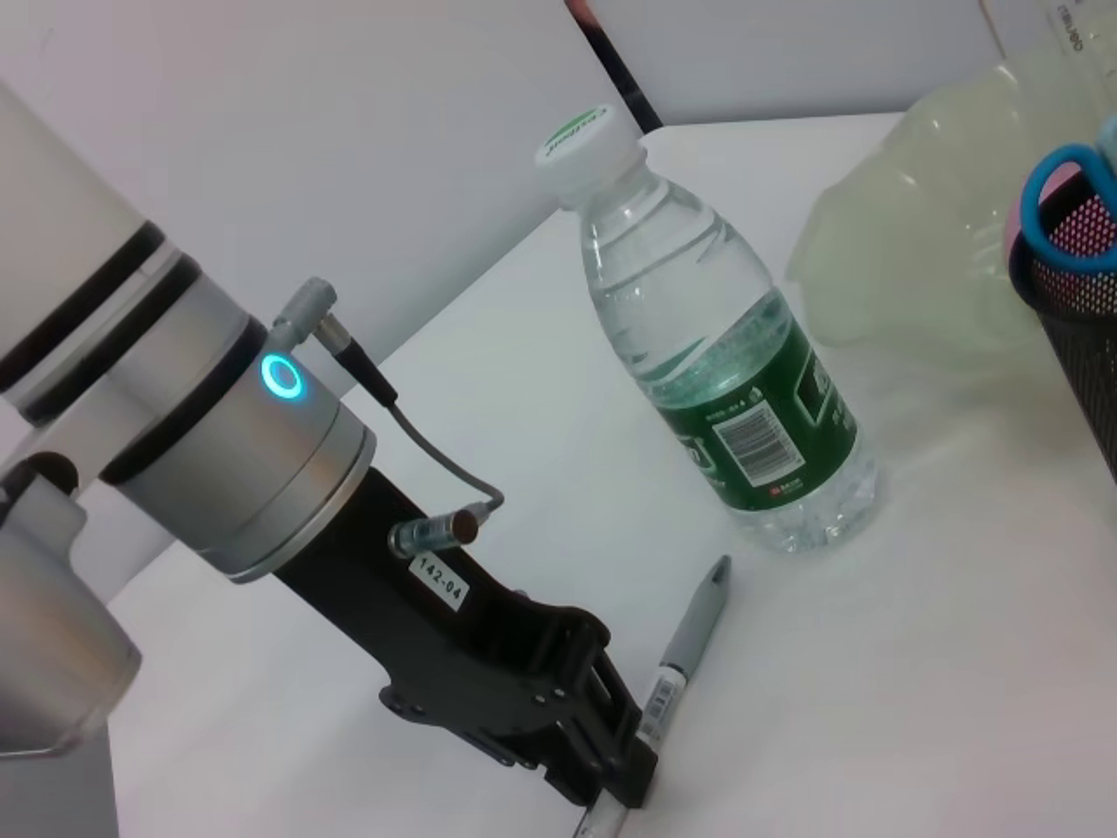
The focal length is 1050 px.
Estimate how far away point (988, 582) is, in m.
0.34
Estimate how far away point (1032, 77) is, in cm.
47.5
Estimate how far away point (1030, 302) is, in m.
0.27
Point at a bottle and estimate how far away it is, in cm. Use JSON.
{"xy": [716, 350], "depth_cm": 35.0}
